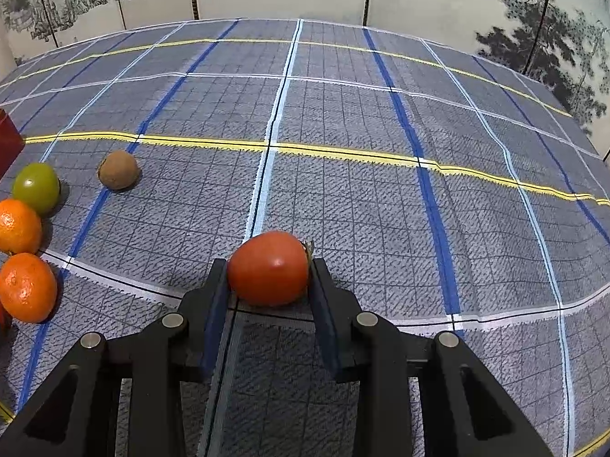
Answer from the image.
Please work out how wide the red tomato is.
32 millimeters or so.
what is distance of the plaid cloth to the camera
That's 202 millimeters.
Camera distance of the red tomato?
Close to 102 millimeters.
